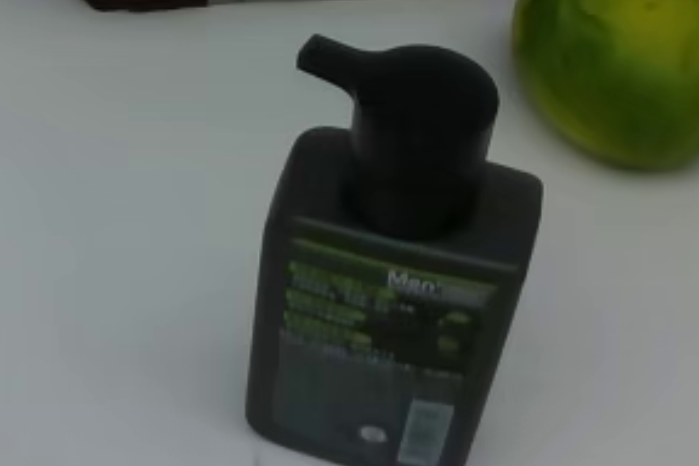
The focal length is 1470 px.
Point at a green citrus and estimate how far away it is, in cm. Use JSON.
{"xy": [632, 49], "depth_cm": 46.1}
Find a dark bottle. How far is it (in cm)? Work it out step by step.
Location: (396, 234)
Edge pixels: (264, 233), (519, 283)
Apparent size = √((519 - 264)² + (283 - 233)²) = 260 px
Physical size ≈ 6.1 cm
Distance = focal length · physical size / apparent size = 1470 · 6.1 / 260 = 34.5 cm
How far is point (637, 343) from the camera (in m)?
0.447
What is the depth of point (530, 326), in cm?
45.2
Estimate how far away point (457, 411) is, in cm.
38.3
